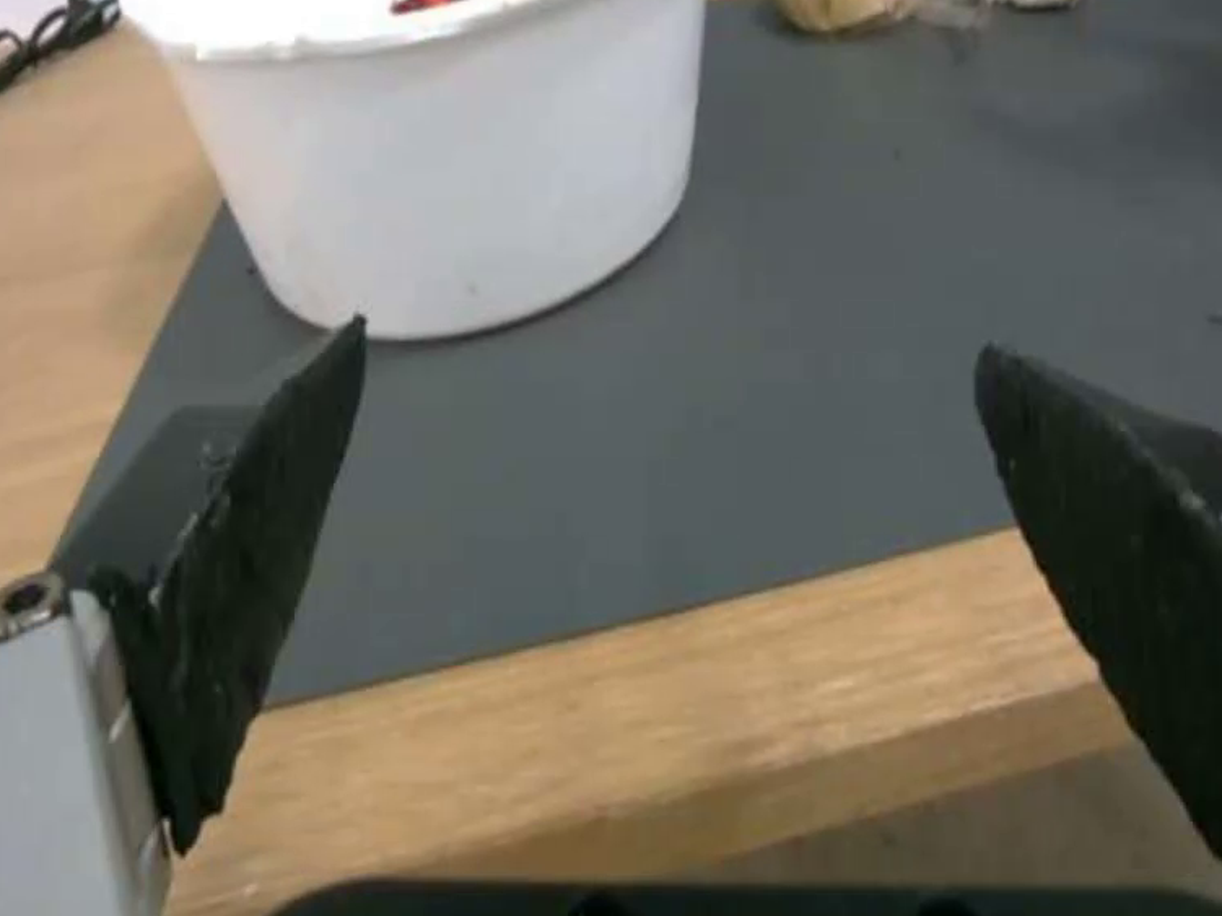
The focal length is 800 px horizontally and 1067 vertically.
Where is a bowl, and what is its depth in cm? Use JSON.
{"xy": [453, 90], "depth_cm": 22.5}
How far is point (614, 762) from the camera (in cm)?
16.6
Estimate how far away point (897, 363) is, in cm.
23.9
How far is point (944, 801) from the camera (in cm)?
17.1
